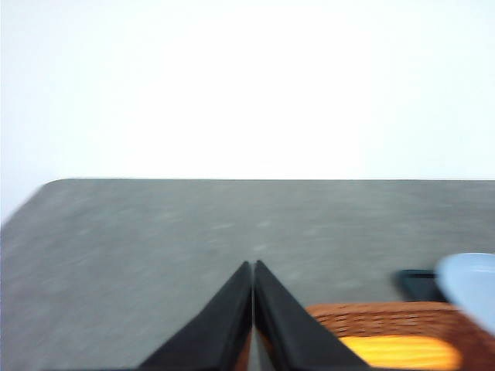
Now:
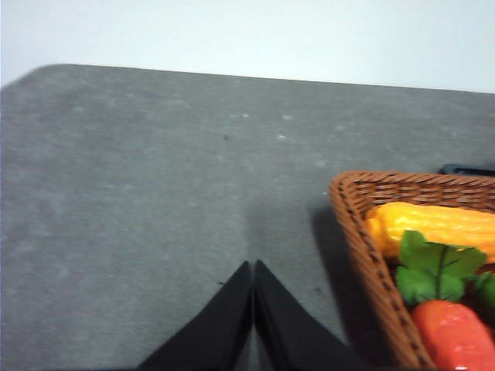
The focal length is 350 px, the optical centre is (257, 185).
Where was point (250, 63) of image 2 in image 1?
[232, 168]
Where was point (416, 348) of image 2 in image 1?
out of view
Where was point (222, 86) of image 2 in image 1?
[207, 193]
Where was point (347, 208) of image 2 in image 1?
hidden
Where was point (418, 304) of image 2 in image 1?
out of view
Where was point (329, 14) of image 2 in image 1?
[296, 128]
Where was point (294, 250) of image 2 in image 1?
out of view
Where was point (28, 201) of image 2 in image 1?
[45, 340]
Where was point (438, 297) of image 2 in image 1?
out of view
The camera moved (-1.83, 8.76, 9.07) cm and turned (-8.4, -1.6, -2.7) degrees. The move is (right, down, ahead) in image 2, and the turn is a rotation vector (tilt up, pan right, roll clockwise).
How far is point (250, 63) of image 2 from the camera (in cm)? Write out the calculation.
Same point in image 1: (232, 168)
Lens distortion: small
Corrected for the turn = (232, 168) rotated by (8.4, 1.6, 2.7) degrees = (244, 115)
Shift in y = 115 - 63 = 52 px
Pixels from centre = 115 - 185 = -70 px
Depth = (focal length · move down - pixels from centre · move ahead) / shift = (350 · 8.76 - (-70) · 9.07) / 52 = (3066 - (-634.9)) / 52 = 3700.9 / 52 = 71.2 cm
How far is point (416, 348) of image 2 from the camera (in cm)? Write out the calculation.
Same point in image 1: out of view, so can't triangulate
Estimated depth ≈ 16.4 cm
